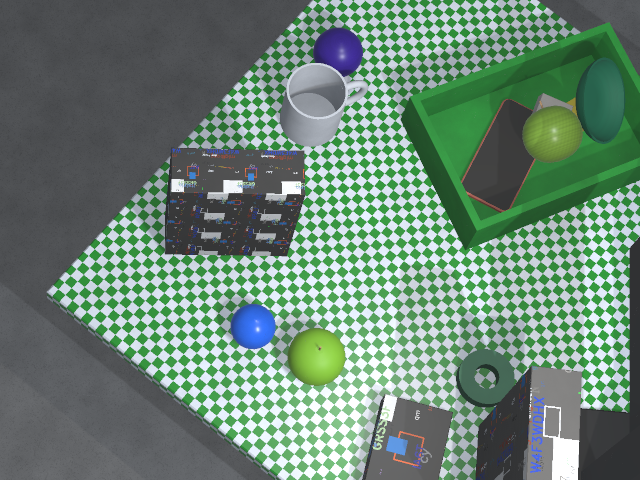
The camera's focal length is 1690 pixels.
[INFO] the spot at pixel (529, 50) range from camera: 2.32 m
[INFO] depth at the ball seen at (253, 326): 2.08 m
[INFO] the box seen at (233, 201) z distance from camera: 1.98 m
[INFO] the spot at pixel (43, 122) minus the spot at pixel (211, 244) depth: 0.78 m
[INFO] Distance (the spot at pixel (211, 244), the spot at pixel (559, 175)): 0.48 m
